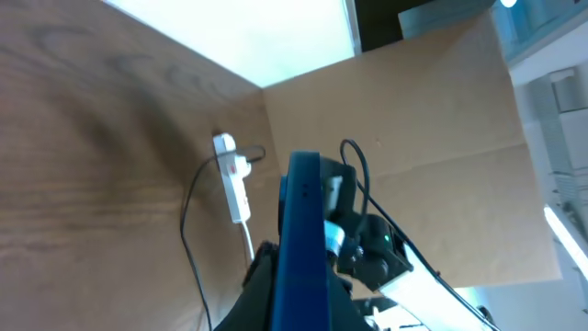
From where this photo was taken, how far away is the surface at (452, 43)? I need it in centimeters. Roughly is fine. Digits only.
88
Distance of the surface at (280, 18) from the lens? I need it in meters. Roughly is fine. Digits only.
0.65
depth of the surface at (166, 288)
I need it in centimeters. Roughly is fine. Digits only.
46
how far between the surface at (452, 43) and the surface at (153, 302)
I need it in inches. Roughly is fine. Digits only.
39
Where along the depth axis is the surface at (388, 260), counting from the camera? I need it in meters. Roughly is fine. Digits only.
0.34
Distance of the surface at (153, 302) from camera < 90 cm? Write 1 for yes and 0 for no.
1
